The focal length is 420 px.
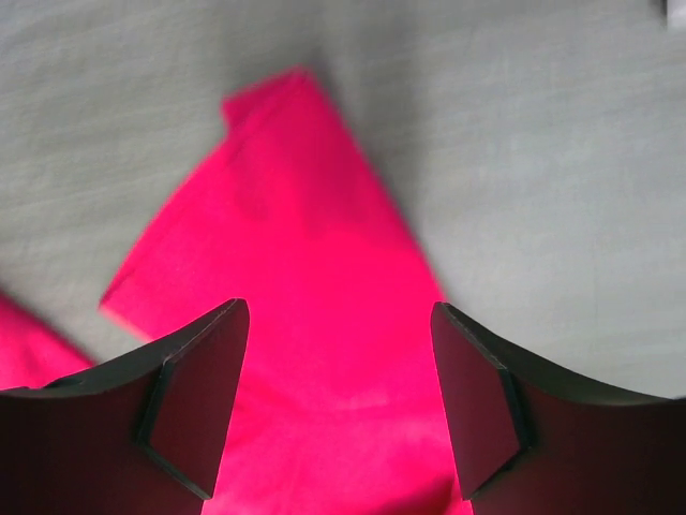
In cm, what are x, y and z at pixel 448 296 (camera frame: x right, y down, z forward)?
(4.8, 1.8, 19.3)

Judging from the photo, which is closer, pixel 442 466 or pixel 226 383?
pixel 226 383

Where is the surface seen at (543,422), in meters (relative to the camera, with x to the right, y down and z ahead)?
(0.031, 0.025, 0.064)

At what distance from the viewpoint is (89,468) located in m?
0.06

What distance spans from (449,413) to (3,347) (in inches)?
9.74

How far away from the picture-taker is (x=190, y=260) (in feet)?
0.64

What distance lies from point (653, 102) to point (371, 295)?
0.428ft

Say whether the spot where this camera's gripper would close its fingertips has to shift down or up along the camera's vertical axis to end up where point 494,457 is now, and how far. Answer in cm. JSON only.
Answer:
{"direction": "down", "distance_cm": 2.3}

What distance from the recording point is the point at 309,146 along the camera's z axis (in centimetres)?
16.6

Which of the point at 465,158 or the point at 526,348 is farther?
the point at 526,348

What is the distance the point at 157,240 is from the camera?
0.635 ft

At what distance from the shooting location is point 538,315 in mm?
193

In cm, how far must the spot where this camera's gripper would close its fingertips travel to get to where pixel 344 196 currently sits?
5.0

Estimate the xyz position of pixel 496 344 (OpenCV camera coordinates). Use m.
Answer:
(0.036, 0.021, 0.099)

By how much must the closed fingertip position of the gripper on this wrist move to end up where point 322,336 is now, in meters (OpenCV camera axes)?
(-0.008, 0.021, 0.059)

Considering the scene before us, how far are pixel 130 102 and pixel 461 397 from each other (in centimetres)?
16.3

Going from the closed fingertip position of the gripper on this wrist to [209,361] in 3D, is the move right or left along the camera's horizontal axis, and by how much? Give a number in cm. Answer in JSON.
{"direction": "left", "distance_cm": 3.1}

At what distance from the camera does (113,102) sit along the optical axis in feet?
0.55

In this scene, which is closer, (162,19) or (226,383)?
(226,383)

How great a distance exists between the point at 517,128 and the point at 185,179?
5.33 inches

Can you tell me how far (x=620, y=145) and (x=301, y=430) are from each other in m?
0.21

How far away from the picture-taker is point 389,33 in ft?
0.48

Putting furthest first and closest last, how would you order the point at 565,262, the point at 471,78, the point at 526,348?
the point at 526,348, the point at 565,262, the point at 471,78

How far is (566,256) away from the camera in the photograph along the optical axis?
0.18 m

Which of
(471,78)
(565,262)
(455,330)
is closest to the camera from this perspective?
(455,330)

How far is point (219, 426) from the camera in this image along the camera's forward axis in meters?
0.12

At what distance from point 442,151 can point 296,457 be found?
7.56 inches
